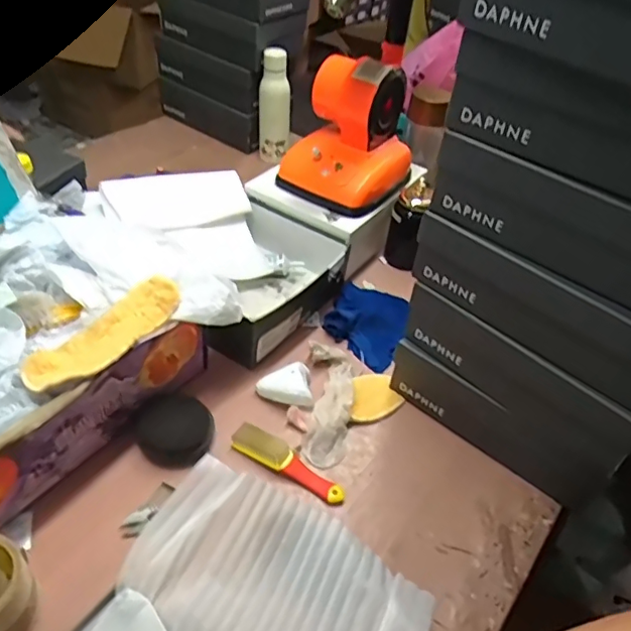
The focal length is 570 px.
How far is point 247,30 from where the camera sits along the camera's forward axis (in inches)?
43.71

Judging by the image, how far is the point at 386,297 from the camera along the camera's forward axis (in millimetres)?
946

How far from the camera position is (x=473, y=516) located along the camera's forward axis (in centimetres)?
69.3

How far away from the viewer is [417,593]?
0.524 m

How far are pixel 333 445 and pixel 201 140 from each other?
0.854 m

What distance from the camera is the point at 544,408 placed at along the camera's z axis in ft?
2.131

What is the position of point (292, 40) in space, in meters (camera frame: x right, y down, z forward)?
(-0.045, -0.542, 1.129)

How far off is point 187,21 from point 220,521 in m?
1.051

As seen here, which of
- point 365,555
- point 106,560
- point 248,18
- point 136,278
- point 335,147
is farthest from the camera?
point 248,18

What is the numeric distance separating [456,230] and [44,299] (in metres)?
0.485

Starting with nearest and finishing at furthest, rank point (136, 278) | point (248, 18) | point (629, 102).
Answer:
point (629, 102) → point (136, 278) → point (248, 18)

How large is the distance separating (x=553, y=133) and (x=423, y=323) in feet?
0.935

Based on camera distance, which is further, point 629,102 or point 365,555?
point 365,555

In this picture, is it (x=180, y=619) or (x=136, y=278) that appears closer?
(x=180, y=619)

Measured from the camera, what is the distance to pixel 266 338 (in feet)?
2.611

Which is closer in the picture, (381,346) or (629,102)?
(629,102)

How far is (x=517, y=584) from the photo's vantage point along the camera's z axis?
643mm

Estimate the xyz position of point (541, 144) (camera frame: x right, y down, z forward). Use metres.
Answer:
(0.210, -0.158, 0.531)

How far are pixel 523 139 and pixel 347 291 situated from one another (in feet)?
1.495

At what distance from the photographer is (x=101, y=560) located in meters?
0.618

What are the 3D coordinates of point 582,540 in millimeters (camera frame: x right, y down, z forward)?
(481, 406, 1033)

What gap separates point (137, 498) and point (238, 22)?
0.899m

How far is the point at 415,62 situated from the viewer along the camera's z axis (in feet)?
3.687
